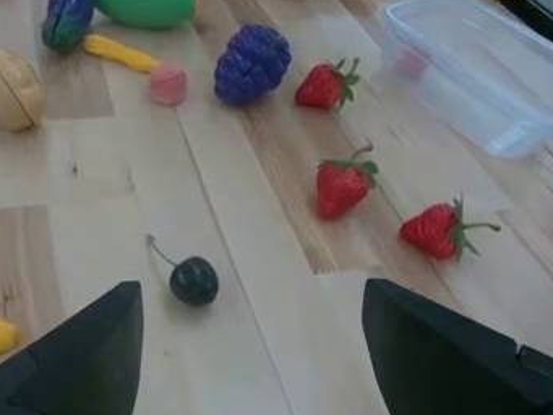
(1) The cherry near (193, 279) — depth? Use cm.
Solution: 25.7
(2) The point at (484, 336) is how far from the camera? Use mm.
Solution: 83
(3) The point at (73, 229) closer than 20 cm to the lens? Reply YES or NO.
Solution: NO
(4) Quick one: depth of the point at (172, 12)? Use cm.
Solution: 42.0
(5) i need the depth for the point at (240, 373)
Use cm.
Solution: 25.2
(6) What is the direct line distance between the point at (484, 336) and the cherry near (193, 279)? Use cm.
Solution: 18.9
